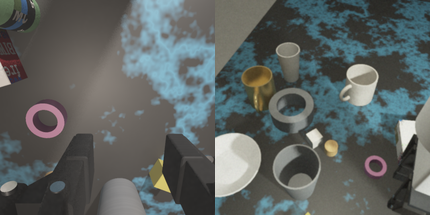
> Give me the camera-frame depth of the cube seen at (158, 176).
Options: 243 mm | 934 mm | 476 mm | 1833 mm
243 mm
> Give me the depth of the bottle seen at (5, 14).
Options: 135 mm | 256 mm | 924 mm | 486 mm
135 mm
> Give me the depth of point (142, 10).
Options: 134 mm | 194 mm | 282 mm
194 mm
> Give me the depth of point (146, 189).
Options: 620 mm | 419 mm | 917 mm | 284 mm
284 mm
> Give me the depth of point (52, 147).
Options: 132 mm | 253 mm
253 mm
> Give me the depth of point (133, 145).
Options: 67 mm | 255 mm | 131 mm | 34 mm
255 mm
